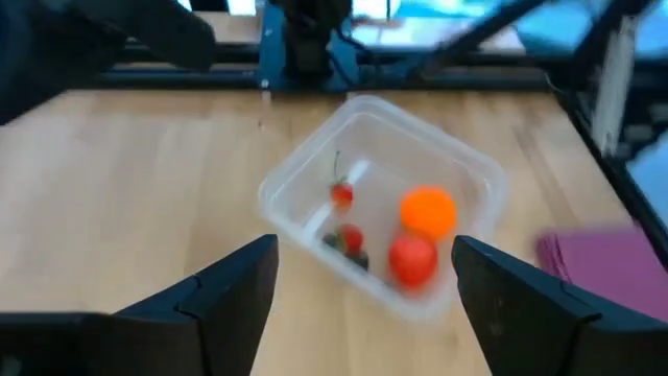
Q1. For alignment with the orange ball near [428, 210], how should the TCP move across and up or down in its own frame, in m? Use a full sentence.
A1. The in-plane displacement from the gripper axis to the orange ball near [428, 210] amounts to 0.071m to the right and 0.064m down.

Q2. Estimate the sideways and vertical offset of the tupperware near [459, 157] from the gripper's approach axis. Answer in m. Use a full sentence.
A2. In gripper coordinates, pointing the fingers straight at the tupperware near [459, 157] calls for a shift of 0.101m to the right and 0.020m down.

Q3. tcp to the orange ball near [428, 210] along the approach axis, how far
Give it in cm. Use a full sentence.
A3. Projected onto the approach axis, the distance from the fingertips to the orange ball near [428, 210] comes to 18.3cm.

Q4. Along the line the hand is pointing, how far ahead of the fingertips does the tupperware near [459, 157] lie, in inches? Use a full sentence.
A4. Ignoring sideways offset, the tupperware near [459, 157] is ahead of the fingertips along the gripper's pointing direction by 8.0in.

